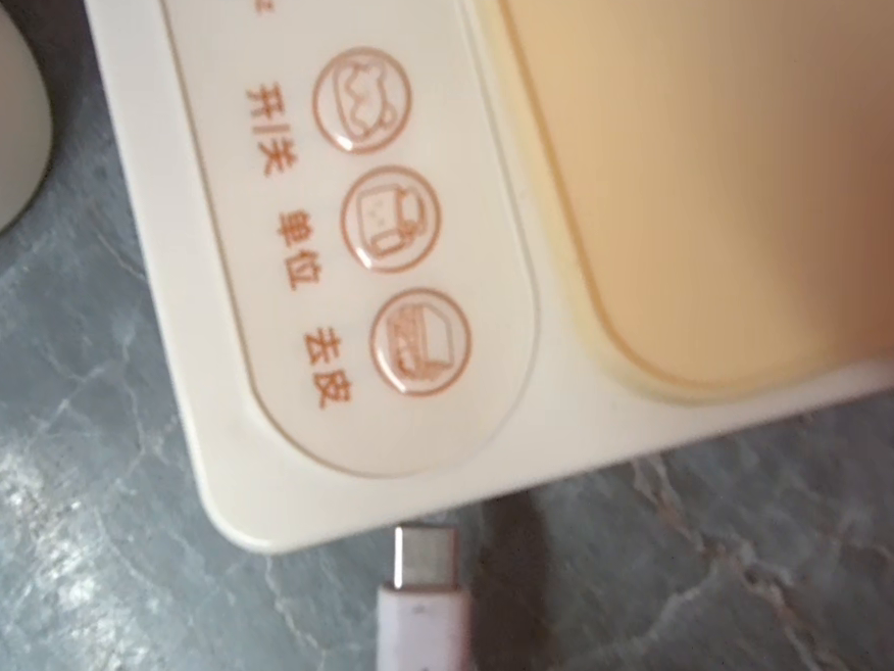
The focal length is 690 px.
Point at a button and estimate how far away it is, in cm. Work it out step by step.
Position in the image: (394, 224)
Opposite edges: (374, 171), (408, 268)
Apparent span = √((408 - 374)² + (268 - 171)²) = 103 px
Real span ≈ 1.2 cm
Depth = focal length · real span / apparent span = 690 · 1.2 / 103 = 8.0 cm
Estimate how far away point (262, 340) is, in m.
0.09
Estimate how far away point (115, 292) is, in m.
0.11
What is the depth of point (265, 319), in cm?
8.8
